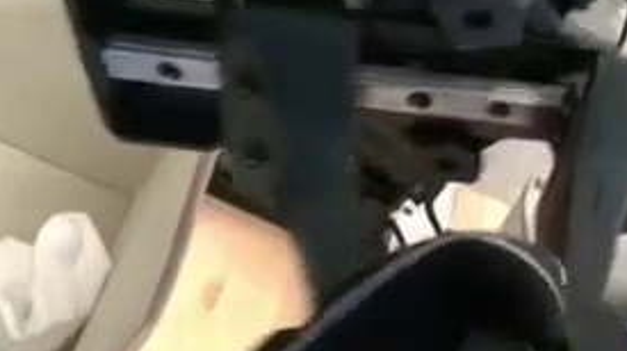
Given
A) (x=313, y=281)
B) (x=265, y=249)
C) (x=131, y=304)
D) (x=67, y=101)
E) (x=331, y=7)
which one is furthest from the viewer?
(x=265, y=249)

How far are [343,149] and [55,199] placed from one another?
0.422 m

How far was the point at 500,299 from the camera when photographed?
99 mm

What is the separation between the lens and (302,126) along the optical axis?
162 millimetres

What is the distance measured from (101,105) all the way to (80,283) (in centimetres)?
24.4

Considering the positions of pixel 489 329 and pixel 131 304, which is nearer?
pixel 489 329

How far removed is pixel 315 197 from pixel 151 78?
5.9cm

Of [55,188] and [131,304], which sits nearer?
[131,304]

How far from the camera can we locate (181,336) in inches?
20.82

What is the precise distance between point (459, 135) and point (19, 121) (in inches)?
16.35

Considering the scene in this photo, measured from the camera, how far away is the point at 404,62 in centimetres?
18.2

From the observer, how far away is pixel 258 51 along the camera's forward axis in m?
0.163

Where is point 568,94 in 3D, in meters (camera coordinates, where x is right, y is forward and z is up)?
(0.063, 0.177, 0.020)

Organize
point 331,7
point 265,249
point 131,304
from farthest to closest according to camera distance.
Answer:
point 265,249 > point 131,304 > point 331,7

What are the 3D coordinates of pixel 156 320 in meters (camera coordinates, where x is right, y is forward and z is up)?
(-0.058, 0.292, -0.055)

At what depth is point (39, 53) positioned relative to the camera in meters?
0.503

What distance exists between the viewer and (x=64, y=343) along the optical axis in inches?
16.10

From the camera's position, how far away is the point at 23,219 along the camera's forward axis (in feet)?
1.717

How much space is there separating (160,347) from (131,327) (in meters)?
0.226

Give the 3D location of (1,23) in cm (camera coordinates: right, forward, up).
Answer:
(-18.7, 49.2, 9.2)

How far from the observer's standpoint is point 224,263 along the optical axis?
0.589 meters

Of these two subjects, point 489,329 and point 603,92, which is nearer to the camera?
point 489,329

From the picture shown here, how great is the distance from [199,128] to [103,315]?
7.95 inches
